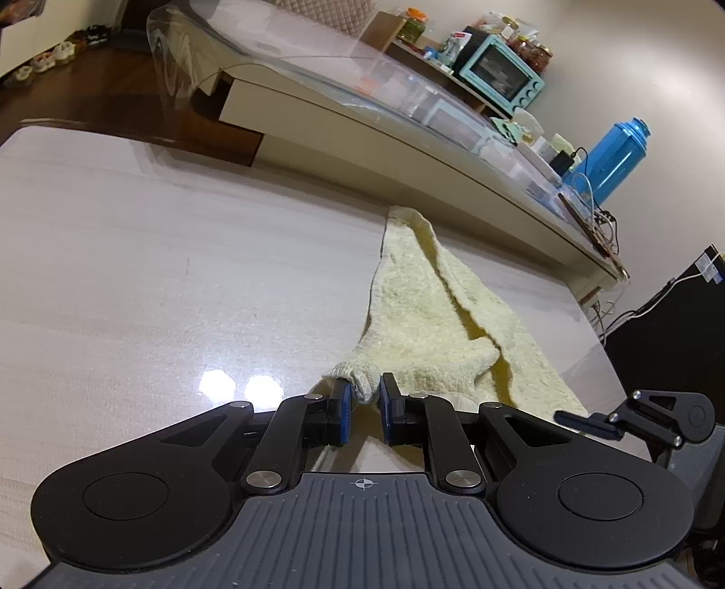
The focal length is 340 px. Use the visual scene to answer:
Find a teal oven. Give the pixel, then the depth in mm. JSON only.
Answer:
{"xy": [503, 75], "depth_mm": 1338}

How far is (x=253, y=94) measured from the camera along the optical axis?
219 millimetres

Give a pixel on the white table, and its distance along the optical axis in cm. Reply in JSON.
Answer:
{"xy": [159, 272], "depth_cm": 15.9}

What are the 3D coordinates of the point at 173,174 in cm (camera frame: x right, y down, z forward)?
(-14.1, -9.5, 21.0)

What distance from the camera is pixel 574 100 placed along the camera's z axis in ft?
3.962

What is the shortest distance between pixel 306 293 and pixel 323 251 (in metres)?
0.048

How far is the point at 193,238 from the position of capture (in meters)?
0.186

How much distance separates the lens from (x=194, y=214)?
0.648 ft

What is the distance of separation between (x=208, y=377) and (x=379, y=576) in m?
0.128

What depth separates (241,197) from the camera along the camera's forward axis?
0.766 feet

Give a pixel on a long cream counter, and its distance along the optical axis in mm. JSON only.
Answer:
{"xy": [363, 136], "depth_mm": 278}

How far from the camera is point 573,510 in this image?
45mm

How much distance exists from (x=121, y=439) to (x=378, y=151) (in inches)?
11.71

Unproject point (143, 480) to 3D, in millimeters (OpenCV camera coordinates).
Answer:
(-46, 37, 52)

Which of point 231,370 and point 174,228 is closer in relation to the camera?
point 231,370

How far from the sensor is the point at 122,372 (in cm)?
11.8

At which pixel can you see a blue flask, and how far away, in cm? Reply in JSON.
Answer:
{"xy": [612, 159], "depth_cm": 66.3}

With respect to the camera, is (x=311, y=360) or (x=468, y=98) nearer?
(x=311, y=360)

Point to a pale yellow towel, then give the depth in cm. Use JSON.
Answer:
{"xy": [435, 326], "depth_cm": 23.0}

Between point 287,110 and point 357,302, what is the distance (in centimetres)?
16.7

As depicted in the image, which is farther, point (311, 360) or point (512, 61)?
point (512, 61)

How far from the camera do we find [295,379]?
6.58 inches

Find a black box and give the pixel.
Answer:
[671,326]
